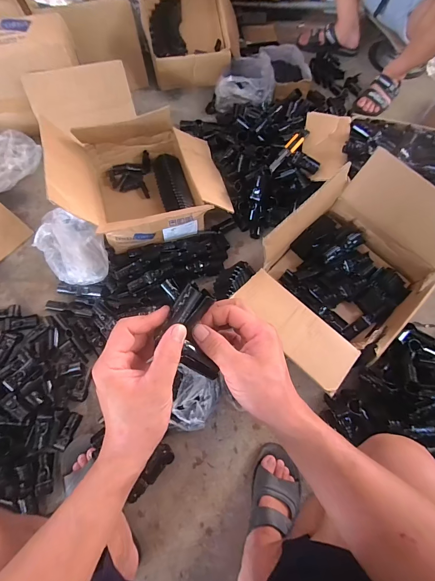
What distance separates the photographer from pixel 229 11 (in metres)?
1.25

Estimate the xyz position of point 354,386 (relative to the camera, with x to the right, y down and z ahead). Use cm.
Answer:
(33.9, 23.6, 77.1)

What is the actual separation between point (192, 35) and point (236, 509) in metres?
1.51

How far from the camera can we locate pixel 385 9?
1229 mm

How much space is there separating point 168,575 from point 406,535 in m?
0.58

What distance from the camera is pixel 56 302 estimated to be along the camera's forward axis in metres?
0.84

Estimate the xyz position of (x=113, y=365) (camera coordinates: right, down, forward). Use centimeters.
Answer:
(-9.8, 7.1, 29.5)

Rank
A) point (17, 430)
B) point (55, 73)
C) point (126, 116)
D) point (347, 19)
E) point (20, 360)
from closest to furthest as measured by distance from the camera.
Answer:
point (17, 430), point (20, 360), point (55, 73), point (126, 116), point (347, 19)

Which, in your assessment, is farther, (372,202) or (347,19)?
(347,19)

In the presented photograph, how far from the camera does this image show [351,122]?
0.97m

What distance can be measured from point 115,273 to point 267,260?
0.40 meters

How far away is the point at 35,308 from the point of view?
2.764 feet

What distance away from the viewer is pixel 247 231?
3.106 feet

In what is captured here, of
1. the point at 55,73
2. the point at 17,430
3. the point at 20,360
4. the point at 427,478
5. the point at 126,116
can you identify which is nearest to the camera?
the point at 427,478

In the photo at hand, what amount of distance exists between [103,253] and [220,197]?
0.35 metres

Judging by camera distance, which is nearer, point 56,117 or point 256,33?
point 56,117

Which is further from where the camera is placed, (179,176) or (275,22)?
(275,22)

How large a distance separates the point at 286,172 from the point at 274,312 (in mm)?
450

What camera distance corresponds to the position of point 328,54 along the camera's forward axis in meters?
1.34

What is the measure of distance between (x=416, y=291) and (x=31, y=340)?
980 millimetres

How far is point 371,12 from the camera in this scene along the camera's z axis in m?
1.26

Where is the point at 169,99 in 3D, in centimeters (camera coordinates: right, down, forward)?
(-18.8, -74.7, 122.4)

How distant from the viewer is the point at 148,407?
0.28 metres
